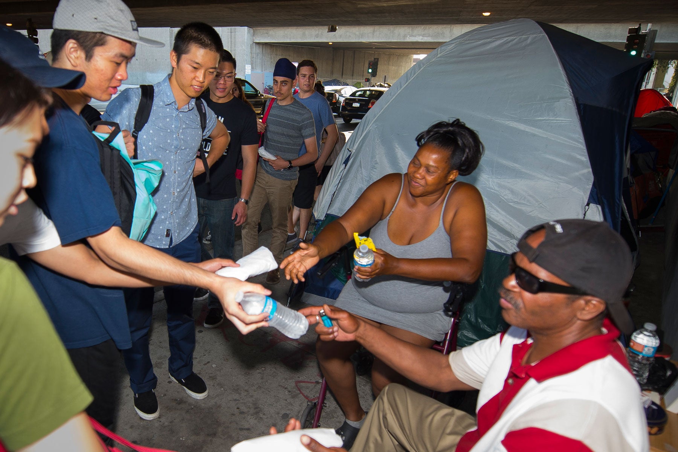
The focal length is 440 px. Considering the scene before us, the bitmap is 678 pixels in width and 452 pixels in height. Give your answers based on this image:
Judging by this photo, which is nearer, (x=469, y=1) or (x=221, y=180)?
(x=221, y=180)

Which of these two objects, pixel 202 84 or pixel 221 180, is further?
pixel 221 180

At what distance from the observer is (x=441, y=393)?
2.68 metres

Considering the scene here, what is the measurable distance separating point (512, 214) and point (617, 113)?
3.89 feet

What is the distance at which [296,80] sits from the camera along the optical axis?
491 centimetres

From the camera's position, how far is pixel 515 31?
11.9ft

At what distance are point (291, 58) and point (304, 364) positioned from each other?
29.3m

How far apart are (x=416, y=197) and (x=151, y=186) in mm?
1387

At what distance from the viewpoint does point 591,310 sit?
1.34m

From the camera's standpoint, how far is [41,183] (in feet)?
4.79

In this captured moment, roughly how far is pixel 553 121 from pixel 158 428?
339 centimetres

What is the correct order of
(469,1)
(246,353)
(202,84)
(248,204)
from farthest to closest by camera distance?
1. (469,1)
2. (248,204)
3. (246,353)
4. (202,84)

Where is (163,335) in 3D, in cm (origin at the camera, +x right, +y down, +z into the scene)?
(-137, 85, 347)

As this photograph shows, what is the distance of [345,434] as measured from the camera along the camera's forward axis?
2488 mm

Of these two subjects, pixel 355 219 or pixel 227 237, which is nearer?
pixel 355 219

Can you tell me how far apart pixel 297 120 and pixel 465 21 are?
1202 centimetres

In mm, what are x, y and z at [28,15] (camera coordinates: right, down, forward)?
(-10546, -7165, 15062)

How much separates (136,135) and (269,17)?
13546 mm

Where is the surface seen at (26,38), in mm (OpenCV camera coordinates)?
(-896, -536, 1269)

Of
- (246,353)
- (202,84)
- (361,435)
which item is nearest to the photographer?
(361,435)

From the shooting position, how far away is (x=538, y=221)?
335cm

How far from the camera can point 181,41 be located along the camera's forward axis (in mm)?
2416

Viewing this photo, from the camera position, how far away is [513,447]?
116 cm
